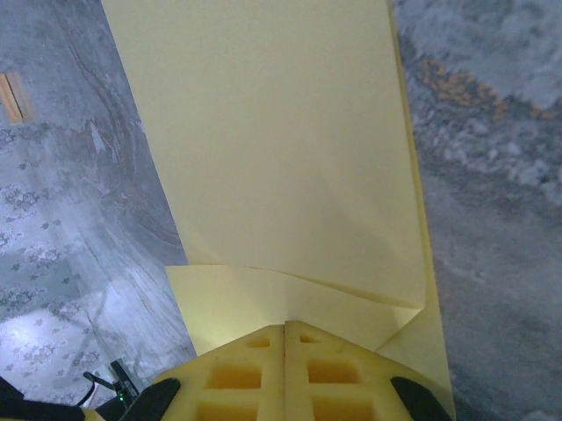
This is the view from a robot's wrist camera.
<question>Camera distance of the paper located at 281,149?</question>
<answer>0.074 metres.</answer>
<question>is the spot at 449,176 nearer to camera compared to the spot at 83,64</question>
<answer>Yes.</answer>
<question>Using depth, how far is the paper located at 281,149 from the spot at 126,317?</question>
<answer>0.299 metres.</answer>
